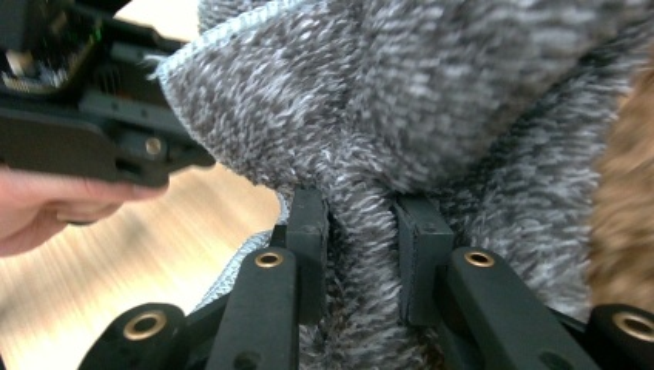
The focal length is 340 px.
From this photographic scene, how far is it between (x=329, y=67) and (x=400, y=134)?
0.088 feet

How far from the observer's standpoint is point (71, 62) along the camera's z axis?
0.407 ft

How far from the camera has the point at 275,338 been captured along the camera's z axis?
5.1 centimetres

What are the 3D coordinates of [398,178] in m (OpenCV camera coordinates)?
(0.019, -0.002, 0.090)

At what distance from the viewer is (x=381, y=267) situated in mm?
86

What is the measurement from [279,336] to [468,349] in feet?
0.12

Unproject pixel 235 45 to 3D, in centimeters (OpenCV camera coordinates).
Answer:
(-2.4, -3.7, 8.9)

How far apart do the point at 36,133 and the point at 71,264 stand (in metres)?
0.15

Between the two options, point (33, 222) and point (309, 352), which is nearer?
point (309, 352)

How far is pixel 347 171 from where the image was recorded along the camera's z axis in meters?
0.09

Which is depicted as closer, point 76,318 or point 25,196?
point 25,196

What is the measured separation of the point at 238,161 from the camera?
0.328ft

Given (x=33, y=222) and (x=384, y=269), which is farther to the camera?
(x=33, y=222)

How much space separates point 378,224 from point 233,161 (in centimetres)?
4.7

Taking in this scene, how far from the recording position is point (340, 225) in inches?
3.56

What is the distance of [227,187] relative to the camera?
9.14 inches

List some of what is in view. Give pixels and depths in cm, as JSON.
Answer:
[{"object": "grey fleece", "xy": [363, 224], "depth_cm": 8.8}]

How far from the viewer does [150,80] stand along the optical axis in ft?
0.50
